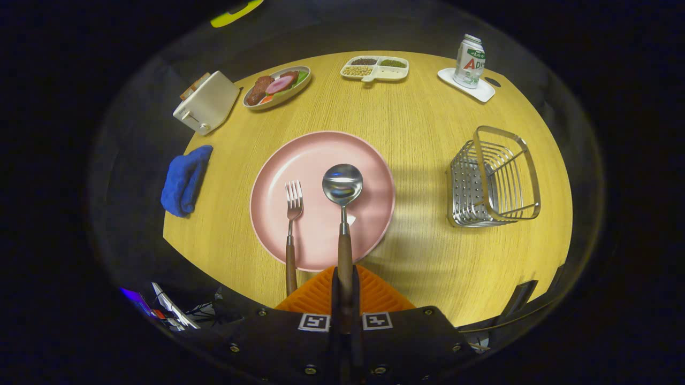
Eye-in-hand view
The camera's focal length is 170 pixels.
1. Distance, the brown wooden handle @ (x=345, y=258) to the round pink plate @ (x=316, y=155)?
Just about 18.2 cm.
2. Distance, the spot at (x=327, y=100) to the spot at (x=406, y=133)?
Just about 19.3 cm.
3. Distance, the spot at (x=281, y=101) to the spot at (x=244, y=82)?
Just about 43.9 cm.
